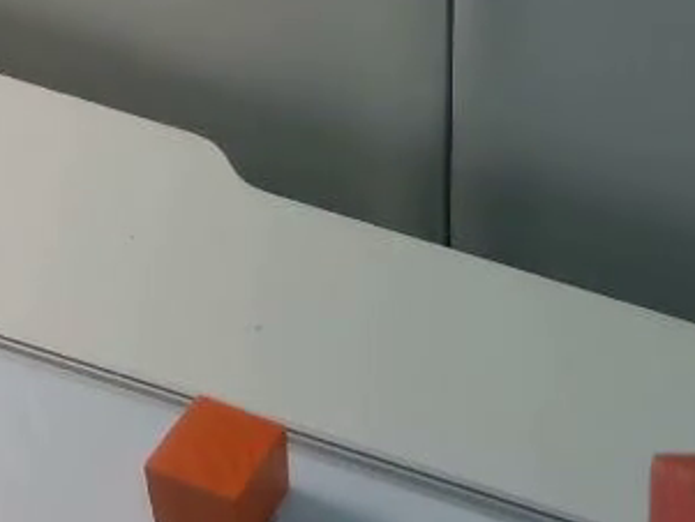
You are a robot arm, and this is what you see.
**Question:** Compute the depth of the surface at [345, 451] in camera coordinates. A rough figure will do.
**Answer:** 73 cm

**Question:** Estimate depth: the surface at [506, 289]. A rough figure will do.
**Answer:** 81 cm

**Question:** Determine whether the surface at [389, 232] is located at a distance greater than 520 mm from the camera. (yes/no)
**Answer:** Yes

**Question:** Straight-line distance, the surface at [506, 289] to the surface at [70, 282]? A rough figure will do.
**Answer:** 25 cm

